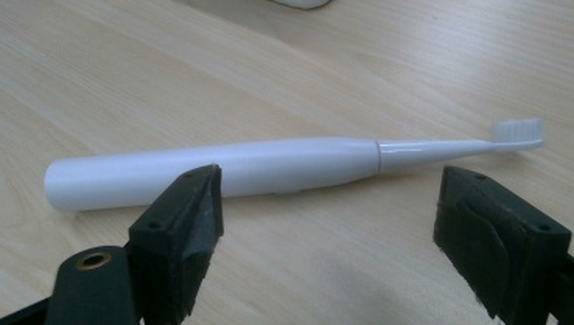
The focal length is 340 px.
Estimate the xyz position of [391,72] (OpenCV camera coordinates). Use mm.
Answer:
(65, -56, 208)

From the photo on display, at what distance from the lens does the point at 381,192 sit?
0.163m

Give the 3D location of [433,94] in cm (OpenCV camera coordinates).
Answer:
(8.6, -4.0, 19.6)

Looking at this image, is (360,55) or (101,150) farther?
(360,55)

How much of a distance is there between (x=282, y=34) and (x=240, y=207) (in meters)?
0.134

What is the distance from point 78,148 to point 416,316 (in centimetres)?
19.0

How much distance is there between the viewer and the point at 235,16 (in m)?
0.252

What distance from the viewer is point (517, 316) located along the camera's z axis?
6.8cm

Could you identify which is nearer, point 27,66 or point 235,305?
point 235,305

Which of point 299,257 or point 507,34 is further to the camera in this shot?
point 507,34

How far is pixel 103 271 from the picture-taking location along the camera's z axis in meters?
0.061

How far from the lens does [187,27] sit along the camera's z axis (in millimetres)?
248

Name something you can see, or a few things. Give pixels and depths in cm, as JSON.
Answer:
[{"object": "bristles", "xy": [517, 131], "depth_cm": 15.8}]

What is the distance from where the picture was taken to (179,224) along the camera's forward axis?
6.9cm

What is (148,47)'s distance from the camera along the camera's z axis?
0.238 meters

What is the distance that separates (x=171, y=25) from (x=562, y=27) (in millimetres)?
273

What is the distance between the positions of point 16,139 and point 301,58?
0.175 meters

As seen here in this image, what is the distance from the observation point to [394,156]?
156mm
